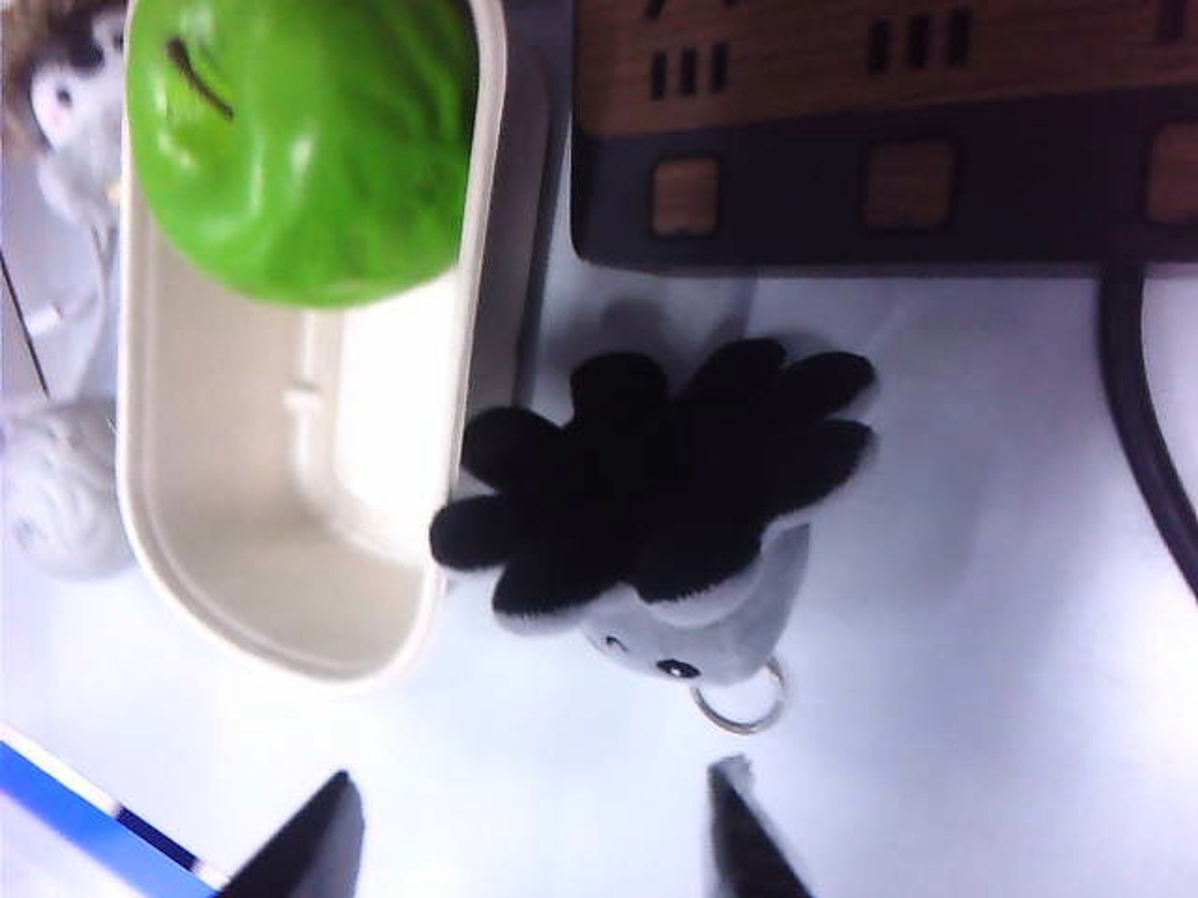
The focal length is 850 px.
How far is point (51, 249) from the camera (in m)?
0.33
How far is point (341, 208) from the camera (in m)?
0.17
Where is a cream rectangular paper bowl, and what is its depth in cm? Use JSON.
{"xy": [289, 448], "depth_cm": 27.2}
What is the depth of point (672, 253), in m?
0.17
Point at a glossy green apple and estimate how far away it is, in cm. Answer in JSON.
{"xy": [302, 126], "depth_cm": 16.0}
